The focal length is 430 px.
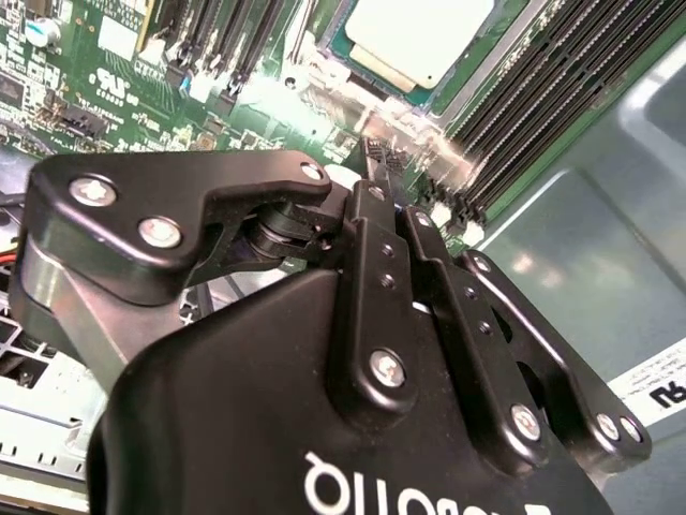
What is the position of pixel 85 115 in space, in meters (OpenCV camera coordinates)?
(-0.112, -0.062, 0.184)

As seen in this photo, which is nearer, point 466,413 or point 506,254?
point 466,413

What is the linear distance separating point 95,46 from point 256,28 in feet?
0.218

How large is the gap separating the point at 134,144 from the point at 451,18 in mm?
145

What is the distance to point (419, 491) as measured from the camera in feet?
0.203

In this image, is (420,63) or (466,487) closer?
(466,487)

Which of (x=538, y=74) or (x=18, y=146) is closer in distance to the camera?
(x=538, y=74)

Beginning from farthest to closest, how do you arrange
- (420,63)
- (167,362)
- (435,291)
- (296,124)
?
(296,124) > (420,63) > (435,291) > (167,362)

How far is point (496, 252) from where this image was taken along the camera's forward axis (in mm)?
207

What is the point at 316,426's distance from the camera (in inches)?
2.48

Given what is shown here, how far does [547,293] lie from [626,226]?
37mm

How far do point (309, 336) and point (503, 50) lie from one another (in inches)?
5.72

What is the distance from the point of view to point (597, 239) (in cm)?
15.8

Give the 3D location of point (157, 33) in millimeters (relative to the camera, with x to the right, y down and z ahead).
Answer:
(-64, -78, 147)

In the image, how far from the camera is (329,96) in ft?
0.575

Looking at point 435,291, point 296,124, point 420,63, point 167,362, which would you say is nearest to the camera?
point 167,362

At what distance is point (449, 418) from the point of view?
7.6cm

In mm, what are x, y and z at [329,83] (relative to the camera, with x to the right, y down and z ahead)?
(-4, -69, 169)

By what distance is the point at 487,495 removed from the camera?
67mm

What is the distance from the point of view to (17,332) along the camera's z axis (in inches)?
8.07

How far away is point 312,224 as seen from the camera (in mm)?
121

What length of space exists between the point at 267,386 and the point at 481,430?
0.038 meters

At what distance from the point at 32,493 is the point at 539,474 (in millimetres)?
279
